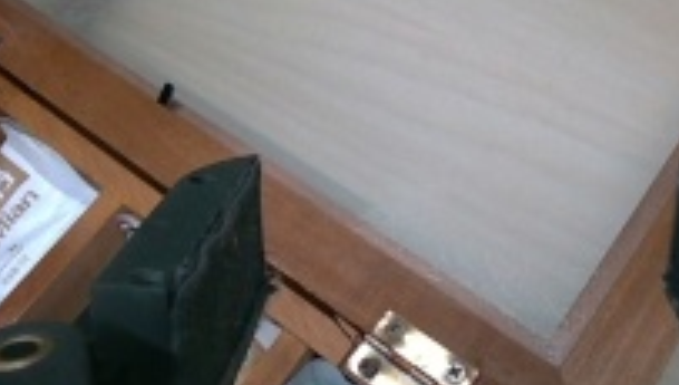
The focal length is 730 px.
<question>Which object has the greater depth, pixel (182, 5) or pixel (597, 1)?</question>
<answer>Pixel (182, 5).</answer>
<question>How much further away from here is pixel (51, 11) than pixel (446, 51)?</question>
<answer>Roughly 2.1 inches.</answer>
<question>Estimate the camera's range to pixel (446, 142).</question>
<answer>Roughly 9.0 inches.</answer>
